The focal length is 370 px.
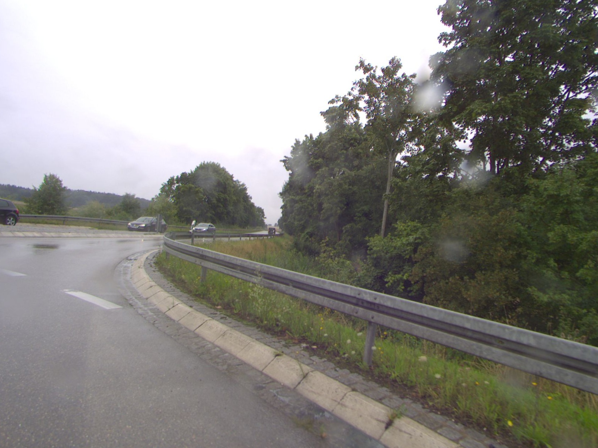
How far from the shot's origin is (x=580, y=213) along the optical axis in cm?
688

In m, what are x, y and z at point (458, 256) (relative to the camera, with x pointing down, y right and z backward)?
(0.77, 3.88, -8.79)

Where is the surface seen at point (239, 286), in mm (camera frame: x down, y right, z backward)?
(1151, -1132, -7020)

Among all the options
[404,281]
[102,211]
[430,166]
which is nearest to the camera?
[404,281]

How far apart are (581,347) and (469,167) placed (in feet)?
28.7

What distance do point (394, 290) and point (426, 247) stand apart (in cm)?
182

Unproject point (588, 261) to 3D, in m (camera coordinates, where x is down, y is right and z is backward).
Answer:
(0.73, 5.90, -7.26)

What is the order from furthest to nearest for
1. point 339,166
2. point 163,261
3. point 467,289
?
point 339,166
point 163,261
point 467,289

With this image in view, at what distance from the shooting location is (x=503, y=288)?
23.3ft

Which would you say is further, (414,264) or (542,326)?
(414,264)

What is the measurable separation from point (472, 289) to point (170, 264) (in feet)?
23.5

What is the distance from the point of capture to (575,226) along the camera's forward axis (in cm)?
741

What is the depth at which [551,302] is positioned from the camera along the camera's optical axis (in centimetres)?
645

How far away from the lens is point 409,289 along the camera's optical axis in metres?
10.2

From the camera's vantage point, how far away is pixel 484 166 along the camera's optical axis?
1130cm

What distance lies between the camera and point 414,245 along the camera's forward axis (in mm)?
10094

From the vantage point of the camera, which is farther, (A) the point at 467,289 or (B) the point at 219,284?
(A) the point at 467,289

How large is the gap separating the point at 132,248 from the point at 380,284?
10509mm

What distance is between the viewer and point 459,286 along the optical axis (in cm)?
787

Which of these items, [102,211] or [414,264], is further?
[102,211]

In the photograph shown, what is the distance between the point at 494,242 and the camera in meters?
7.49

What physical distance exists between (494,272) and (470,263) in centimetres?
66

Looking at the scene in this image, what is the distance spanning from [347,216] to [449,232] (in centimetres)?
2736
